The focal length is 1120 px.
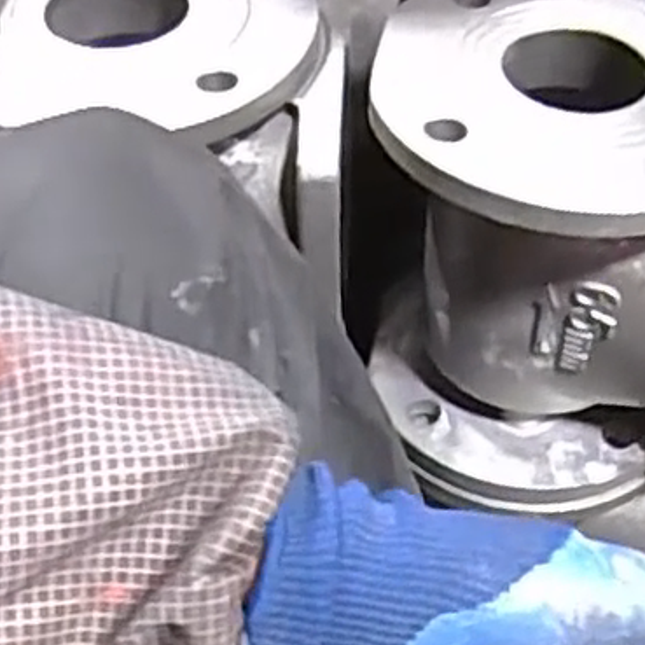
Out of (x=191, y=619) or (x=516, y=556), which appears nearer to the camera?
(x=191, y=619)

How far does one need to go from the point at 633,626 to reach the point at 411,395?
1.036 feet

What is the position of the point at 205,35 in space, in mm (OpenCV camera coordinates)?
(-51, -126, 509)

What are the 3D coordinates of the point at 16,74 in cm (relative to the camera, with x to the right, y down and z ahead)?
(-13.0, -10.6, 49.6)

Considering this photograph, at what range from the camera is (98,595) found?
10.55 inches

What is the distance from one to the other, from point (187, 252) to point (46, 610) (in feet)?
0.379

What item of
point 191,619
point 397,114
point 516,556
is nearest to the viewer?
point 191,619

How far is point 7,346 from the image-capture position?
0.276m

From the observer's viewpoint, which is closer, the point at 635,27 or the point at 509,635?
the point at 509,635

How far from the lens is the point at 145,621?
0.839ft

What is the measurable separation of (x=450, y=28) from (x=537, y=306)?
0.429ft

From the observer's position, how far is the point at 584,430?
22.61 inches

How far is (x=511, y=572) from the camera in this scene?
0.278 meters

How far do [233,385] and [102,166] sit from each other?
0.093m

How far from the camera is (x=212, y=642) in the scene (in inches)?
10.19

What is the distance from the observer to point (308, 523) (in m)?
0.276

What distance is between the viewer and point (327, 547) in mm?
274

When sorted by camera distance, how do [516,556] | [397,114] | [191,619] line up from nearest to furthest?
1. [191,619]
2. [516,556]
3. [397,114]

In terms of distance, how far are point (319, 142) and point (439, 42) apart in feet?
0.236

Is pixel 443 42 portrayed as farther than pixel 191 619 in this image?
Yes

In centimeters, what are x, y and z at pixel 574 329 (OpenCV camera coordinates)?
(11.4, 0.3, 50.2)

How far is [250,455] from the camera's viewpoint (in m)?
0.271

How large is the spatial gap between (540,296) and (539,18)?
12.7 centimetres
